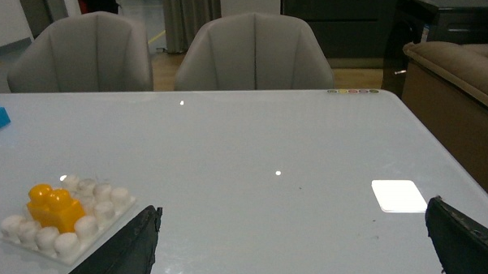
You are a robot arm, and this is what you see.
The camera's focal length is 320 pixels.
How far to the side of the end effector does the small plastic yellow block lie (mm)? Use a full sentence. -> The horizontal offset in the image from the tool tip to the small plastic yellow block is 261 millimeters to the left.
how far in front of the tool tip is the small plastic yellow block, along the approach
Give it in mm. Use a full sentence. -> The approach-axis offset between the TCP and the small plastic yellow block is 228 millimeters.
